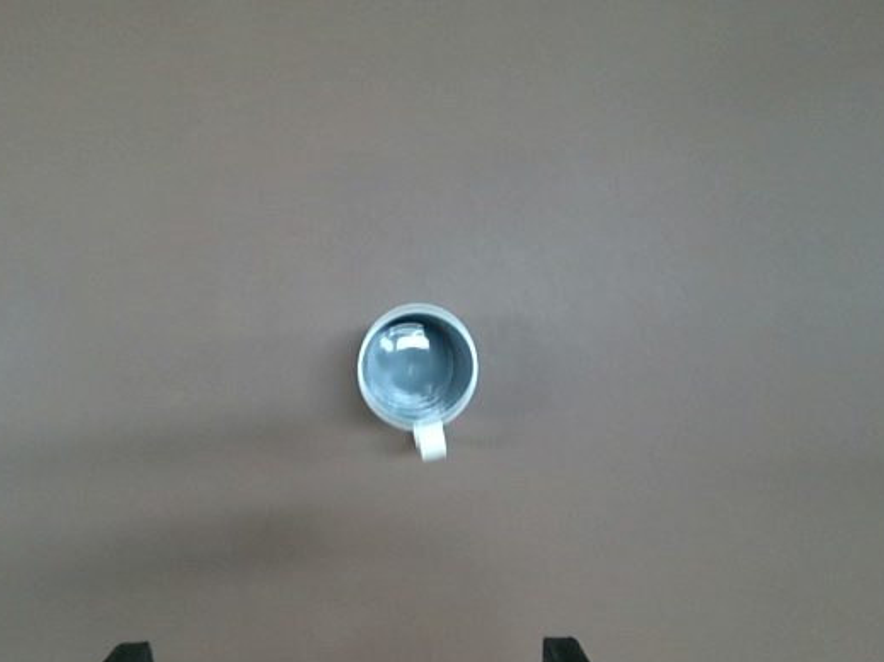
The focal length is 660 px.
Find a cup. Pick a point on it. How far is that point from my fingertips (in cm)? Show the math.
Where the fingertips would meet: at (349, 650), depth ≈ 16.4 cm
Cup: at (416, 358), depth ≈ 51.3 cm
Forward = object depth - fingertip depth = 51.3 - 16.4 = 34.9 cm
Right of the fingertips ≈ 2.9 cm
Down from the fingertips ≈ -10.1 cm
Total distance = √(forward² + right² + down²) = √(34.9² + 2.9² + (-10.1)²) = 36.4 cm
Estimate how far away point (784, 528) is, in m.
0.556
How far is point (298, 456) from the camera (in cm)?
54.4
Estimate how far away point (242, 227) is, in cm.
52.7
